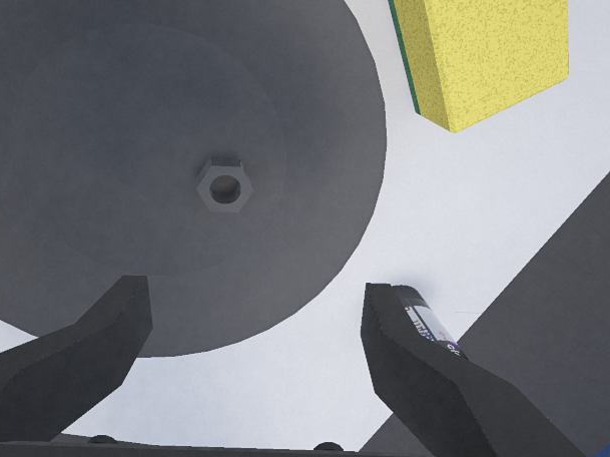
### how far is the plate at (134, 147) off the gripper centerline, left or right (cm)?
6.8 centimeters to the left.

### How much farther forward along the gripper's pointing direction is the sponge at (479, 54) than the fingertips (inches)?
3.1 inches.

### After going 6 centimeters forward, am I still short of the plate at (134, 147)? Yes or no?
Yes.

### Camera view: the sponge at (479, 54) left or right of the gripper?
Right.

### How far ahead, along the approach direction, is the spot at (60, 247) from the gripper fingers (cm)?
8.7 centimeters.

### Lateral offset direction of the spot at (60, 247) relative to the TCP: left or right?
Left.

